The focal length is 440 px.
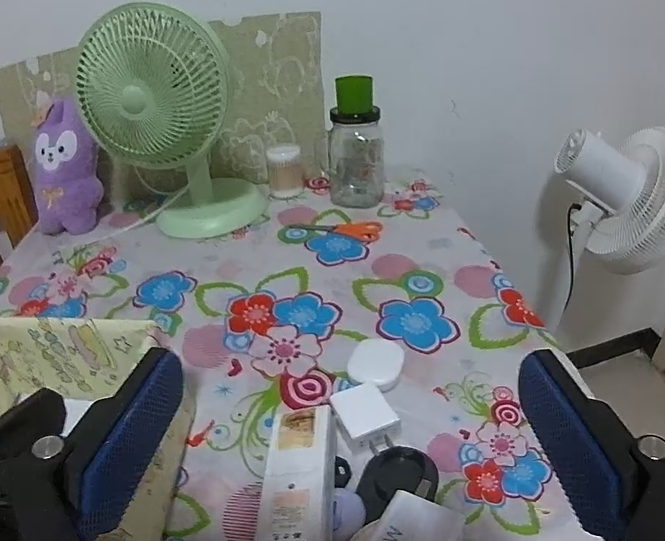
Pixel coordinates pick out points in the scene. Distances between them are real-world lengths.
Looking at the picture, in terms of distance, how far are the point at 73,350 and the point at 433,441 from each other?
28.8cm

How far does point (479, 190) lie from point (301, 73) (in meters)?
0.40

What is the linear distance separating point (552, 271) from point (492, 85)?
0.48 metres

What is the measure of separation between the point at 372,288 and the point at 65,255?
45.2cm

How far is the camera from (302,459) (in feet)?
0.92

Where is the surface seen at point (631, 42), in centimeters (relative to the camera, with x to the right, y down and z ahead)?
(61.5, -45.5, 66.7)

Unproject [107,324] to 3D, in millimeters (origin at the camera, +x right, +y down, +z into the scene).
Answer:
(-166, 42, 297)

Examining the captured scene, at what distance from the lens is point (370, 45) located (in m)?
0.65

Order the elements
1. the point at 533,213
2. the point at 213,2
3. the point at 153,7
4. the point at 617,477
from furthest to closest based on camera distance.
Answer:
the point at 533,213 → the point at 213,2 → the point at 153,7 → the point at 617,477

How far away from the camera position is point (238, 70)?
64.4 cm

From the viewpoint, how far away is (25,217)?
0.67m

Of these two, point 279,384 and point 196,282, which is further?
point 196,282

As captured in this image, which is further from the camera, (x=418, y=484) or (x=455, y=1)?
(x=455, y=1)

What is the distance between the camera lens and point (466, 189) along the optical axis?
2.667ft

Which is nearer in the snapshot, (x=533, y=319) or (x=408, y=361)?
(x=408, y=361)

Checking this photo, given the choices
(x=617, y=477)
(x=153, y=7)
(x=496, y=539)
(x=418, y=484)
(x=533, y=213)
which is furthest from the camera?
(x=533, y=213)

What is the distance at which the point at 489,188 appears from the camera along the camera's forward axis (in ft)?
2.68

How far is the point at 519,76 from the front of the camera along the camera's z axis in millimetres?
698

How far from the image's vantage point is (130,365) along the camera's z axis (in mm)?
310

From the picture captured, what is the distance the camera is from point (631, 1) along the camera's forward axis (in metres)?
0.62

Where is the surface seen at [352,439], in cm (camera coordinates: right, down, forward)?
(1.3, 12.0, 29.8)

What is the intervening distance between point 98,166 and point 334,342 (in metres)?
0.56

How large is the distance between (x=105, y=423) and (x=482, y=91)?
0.78 metres
